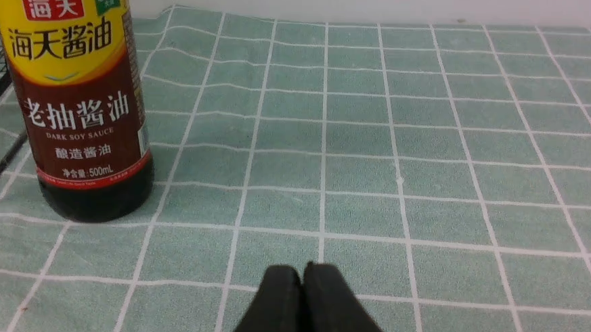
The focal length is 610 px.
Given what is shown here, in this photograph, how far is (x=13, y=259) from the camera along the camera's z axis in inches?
12.81

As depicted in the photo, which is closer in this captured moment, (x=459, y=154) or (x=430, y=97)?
(x=459, y=154)

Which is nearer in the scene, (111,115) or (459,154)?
(111,115)

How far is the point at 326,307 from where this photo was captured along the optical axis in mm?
96

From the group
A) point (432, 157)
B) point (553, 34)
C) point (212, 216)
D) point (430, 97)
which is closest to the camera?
point (212, 216)

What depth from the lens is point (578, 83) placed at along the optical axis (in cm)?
48.1

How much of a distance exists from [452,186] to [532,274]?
7.5 centimetres

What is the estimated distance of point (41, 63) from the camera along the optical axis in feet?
0.902

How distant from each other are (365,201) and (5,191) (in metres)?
0.217

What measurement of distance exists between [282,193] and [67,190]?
0.123 metres

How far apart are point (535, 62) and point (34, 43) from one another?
0.395 m

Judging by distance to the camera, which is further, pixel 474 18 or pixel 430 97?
pixel 474 18

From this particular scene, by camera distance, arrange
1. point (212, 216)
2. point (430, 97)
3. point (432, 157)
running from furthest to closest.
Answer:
point (430, 97) → point (432, 157) → point (212, 216)

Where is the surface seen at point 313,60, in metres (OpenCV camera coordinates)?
(0.015, -0.088, 0.511)

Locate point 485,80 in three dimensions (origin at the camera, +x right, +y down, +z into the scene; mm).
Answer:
(149, -67, 485)

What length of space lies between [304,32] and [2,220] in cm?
30.7

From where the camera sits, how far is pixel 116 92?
0.992 feet

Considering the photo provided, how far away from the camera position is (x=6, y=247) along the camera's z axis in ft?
1.092

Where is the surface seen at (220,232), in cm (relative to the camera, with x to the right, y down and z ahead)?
(-4.2, 3.8, 34.5)

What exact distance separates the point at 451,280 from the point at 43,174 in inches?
8.75

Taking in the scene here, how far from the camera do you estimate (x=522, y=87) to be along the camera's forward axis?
0.477m

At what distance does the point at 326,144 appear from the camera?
41.6cm

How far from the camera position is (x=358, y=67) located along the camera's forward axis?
503 mm
